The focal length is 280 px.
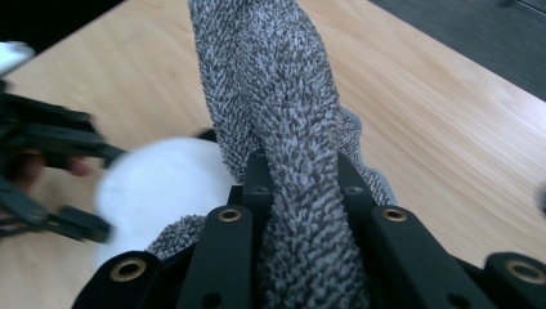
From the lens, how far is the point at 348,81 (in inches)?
12.21

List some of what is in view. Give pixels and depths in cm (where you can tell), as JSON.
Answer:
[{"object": "cloth", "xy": [283, 83]}, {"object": "plush", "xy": [161, 187], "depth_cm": 18.9}]

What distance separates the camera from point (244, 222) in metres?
0.070

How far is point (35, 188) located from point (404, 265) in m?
0.368

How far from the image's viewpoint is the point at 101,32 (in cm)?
38.4

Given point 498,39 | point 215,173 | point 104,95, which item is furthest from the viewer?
point 498,39

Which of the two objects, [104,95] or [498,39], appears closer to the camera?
[104,95]

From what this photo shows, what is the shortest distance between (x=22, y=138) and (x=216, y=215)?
20.8 cm

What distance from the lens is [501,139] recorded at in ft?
0.870

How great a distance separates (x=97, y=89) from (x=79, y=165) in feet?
0.506

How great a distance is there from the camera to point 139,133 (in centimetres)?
31.0

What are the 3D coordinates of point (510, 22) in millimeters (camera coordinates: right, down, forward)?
(967, -535, 1130)

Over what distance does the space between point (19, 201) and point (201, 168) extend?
0.359 feet

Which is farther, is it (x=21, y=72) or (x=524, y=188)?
(x=21, y=72)

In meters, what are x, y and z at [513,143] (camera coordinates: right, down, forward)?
(0.228, -0.010, 0.262)

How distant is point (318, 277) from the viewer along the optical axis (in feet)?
0.211

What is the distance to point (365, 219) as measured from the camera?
75 millimetres

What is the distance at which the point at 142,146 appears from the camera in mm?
303
